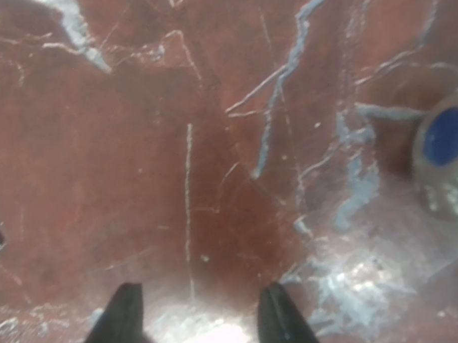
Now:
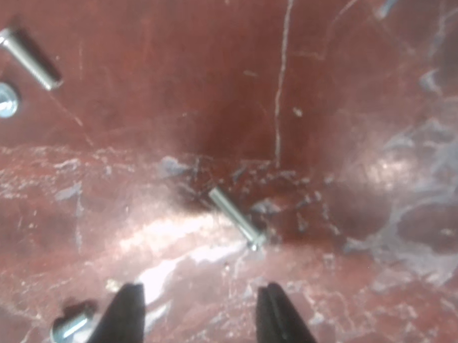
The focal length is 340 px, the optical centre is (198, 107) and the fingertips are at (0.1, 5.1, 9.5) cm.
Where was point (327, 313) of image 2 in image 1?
out of view
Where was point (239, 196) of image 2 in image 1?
out of view
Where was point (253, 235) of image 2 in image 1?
out of view
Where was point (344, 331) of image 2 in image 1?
out of view
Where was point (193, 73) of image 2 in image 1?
[117, 230]
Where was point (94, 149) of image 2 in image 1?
[31, 306]
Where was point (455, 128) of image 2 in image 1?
[329, 263]
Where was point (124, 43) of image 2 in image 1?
[59, 208]
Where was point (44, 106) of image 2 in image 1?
out of view
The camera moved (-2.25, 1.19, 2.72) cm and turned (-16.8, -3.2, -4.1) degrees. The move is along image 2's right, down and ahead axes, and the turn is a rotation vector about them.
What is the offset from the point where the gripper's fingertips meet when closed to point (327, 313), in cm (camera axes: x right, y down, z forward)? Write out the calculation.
In image 1: out of view, so can't triangulate
Depth by eye ≈ 11.6 cm
Right of the camera ≈ 4.4 cm
Down from the camera ≈ 6.6 cm
From the fingertips = (right, down, depth) - fingertips = (4.4, 6.6, 11.6) - (0.1, 5.1, 9.5) = (4.3, 1.5, 2.1) cm
If I closed now, would that point be between the fingertips? no
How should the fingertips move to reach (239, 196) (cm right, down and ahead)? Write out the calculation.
In image 1: out of view, so can't triangulate
Depth by eye ≈ 11.2 cm
Right of the camera ≈ 1.4 cm
Down from the camera ≈ 2.7 cm
From the fingertips = (right, down, depth) - fingertips = (1.4, 2.7, 11.2) - (0.1, 5.1, 9.5) = (1.3, -2.4, 1.7) cm
If I closed now, would that point be between the fingertips? no
